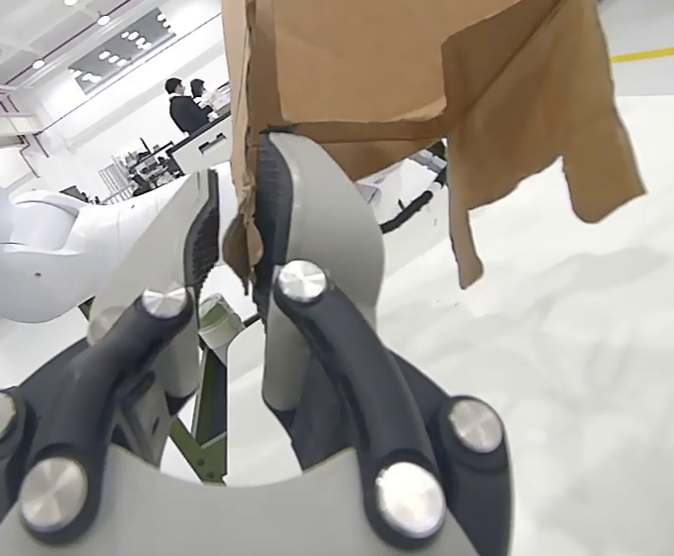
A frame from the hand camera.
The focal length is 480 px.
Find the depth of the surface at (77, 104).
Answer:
The depth of the surface at (77, 104) is 592.7 centimeters.
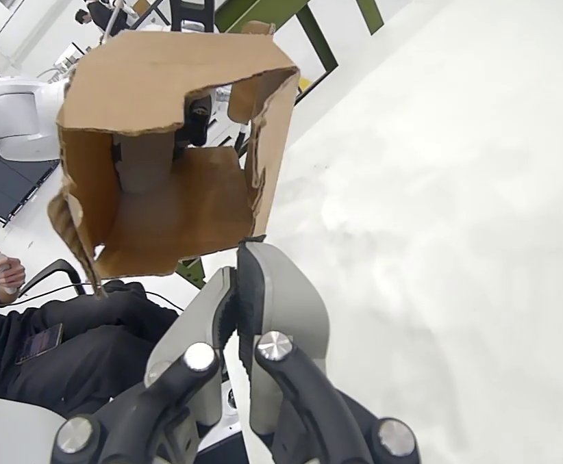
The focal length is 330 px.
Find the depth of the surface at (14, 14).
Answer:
The depth of the surface at (14, 14) is 519.1 centimeters.
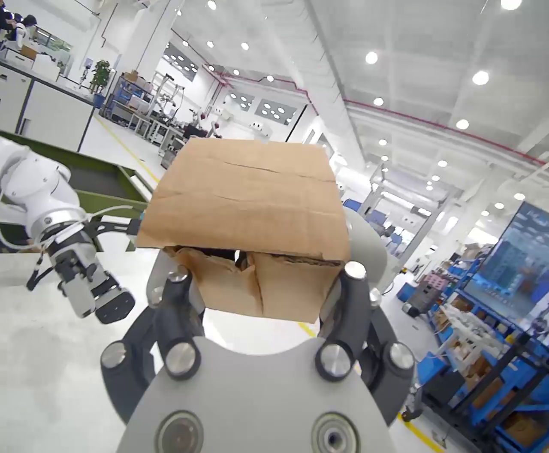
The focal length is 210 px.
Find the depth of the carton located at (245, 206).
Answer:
The depth of the carton located at (245, 206) is 8.6 centimeters.
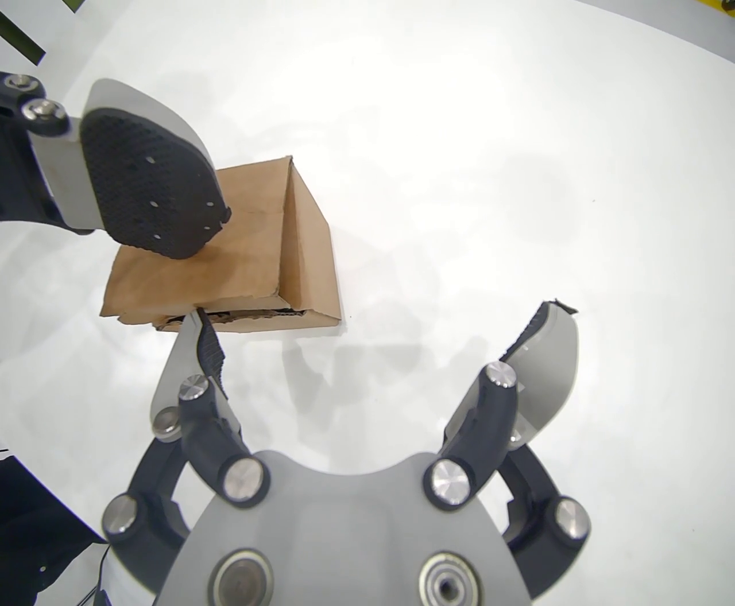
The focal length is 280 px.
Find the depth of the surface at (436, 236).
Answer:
The depth of the surface at (436, 236) is 20.0 centimeters.
